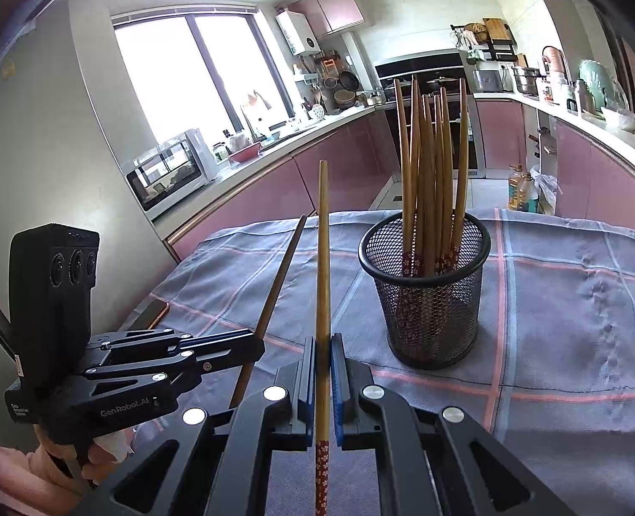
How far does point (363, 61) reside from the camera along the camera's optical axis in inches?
83.89

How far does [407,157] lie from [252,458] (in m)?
0.194

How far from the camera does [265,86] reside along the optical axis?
191.0cm

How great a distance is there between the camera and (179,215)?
718 millimetres

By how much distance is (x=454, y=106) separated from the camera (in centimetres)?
164.7

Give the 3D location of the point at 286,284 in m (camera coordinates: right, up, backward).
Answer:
(-0.040, -0.034, -0.335)

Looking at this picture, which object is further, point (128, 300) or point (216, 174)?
point (216, 174)

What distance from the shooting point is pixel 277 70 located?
193.1cm

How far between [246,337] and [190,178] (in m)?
0.943

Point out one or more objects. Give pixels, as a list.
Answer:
- black mesh holder (424,300)
- lighter chopstick (322,284)

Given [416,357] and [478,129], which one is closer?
[416,357]

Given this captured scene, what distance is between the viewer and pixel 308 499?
0.117 meters

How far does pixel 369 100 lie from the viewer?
7.222 ft

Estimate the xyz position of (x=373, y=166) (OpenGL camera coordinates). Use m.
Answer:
(0.461, 0.764, -2.023)

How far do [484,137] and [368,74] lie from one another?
136.5 cm

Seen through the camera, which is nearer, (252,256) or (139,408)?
(139,408)

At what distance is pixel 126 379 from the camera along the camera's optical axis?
0.285 ft

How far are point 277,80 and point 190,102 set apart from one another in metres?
0.998
